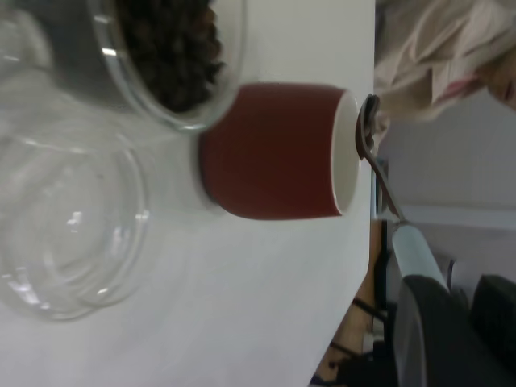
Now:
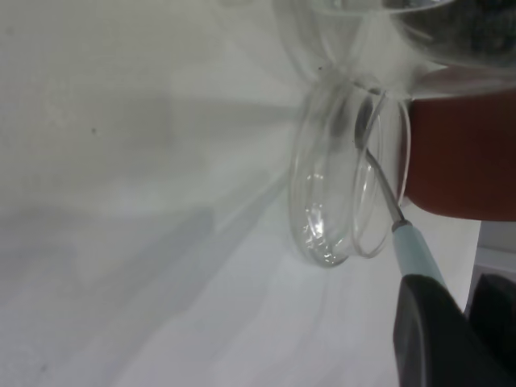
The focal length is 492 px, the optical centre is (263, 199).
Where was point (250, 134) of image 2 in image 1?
out of view
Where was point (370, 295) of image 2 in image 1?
[189, 314]
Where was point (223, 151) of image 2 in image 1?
out of view
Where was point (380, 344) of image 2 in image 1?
[223, 352]
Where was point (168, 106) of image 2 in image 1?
out of view
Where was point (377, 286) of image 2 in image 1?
[199, 302]
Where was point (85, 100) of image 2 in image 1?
out of view
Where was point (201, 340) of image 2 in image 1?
out of view
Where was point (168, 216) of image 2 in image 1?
out of view
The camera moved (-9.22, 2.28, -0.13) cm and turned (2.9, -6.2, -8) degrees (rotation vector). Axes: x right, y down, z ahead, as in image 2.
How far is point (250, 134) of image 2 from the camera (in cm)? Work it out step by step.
Same point in image 1: out of view, so can't triangulate
Depth ≈ 16.3 cm
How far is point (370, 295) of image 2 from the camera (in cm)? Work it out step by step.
Same point in image 1: (189, 314)
Lens distortion: small
Without the rotation = (189, 314) rotated by (-2.9, 6.2, 8) degrees = (225, 331)
Shift in x = 225 - 370 = -145 px
Pixels from centre = 225 - 263 = -38 px
Depth = (focal length · move right - pixels from centre · move ahead) / shift = (492 · (-9.22) - (-38) · (-0.13)) / (-145) = (-4536.24 - 4.94) / (-145) = -4541.18 / (-145) = 31.3 cm
